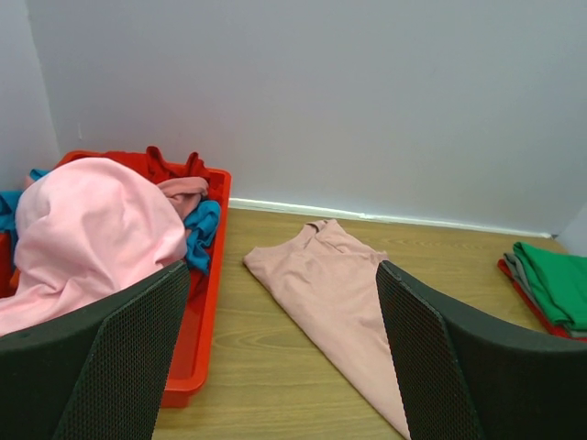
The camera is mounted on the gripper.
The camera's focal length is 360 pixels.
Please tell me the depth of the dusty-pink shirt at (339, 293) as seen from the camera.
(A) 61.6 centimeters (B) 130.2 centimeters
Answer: (A)
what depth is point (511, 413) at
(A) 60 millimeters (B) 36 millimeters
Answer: (A)
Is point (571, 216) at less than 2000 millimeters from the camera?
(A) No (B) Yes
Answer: (B)
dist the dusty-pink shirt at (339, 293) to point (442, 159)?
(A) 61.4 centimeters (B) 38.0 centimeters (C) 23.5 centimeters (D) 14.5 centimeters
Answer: (B)
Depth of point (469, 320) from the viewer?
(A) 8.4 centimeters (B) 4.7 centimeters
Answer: (A)
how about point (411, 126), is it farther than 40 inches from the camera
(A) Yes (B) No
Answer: (B)
